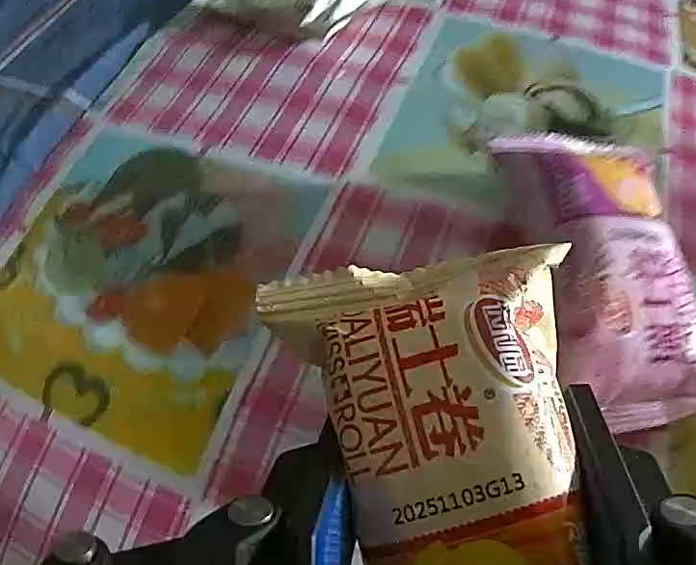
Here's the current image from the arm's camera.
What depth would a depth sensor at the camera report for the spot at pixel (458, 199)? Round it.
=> 8 in
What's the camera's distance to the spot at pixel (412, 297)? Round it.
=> 4 in
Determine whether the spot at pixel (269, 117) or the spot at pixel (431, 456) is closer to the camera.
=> the spot at pixel (431, 456)
